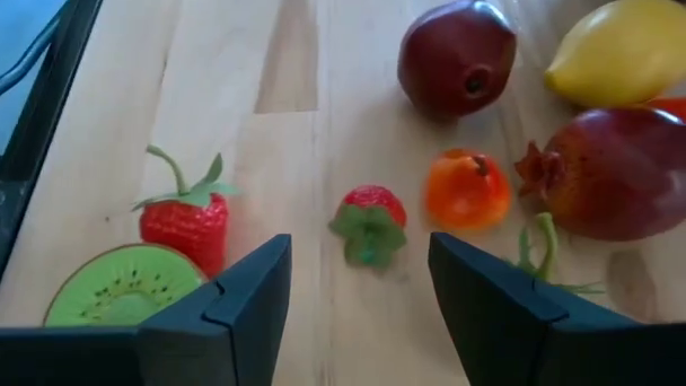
depth of the small strawberry at pixel (367,219) - 13.0 centimetres.
L/R offset to the small strawberry at pixel (367,219) - 0.2 centimetres to the right.
